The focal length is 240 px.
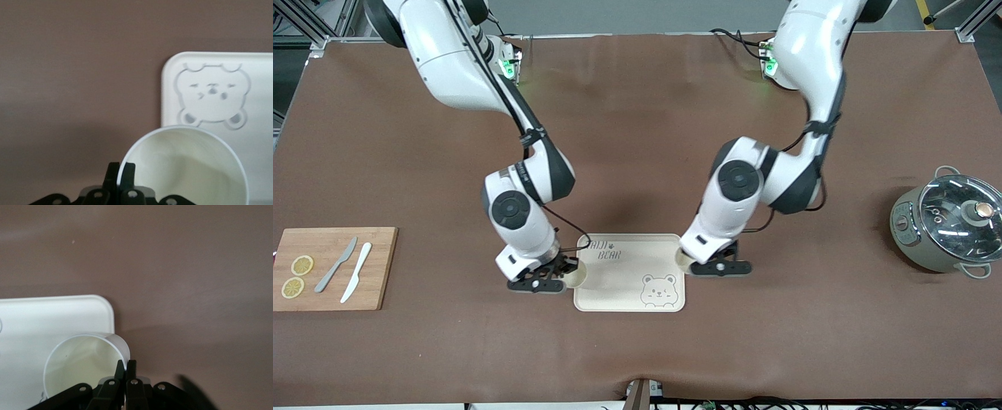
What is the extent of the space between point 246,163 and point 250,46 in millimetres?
161

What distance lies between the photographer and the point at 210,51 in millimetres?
319

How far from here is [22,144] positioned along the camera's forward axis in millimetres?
316

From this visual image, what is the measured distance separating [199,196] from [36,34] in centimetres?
28.0

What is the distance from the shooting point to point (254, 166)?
320mm

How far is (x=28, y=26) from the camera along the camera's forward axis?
314 mm

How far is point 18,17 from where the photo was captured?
0.314 meters

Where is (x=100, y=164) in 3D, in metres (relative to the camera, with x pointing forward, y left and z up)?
(0.318, 0.048, -0.083)

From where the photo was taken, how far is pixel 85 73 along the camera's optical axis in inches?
12.45

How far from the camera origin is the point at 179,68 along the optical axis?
1.031 feet

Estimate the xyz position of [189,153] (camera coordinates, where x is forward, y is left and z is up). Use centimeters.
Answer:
(19.3, -4.3, -4.2)

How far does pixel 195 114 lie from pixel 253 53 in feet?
0.369

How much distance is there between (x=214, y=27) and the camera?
0.318 m

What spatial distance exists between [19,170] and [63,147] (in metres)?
0.067

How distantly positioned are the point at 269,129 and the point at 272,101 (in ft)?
0.125

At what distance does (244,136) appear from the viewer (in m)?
0.319

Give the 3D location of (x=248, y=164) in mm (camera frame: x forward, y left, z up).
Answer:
(320, -151, -84)

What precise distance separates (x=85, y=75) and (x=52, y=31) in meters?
0.074
